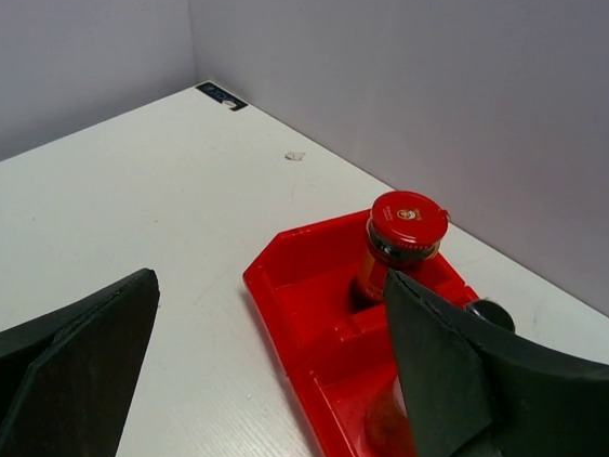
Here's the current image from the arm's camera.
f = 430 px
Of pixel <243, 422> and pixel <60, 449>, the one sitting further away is pixel <243, 422>.
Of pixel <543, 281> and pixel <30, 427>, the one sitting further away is pixel <543, 281>.
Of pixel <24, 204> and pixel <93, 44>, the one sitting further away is pixel <93, 44>.
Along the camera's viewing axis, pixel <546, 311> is 48 centimeters out.
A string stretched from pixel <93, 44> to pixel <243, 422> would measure 59 centimeters.
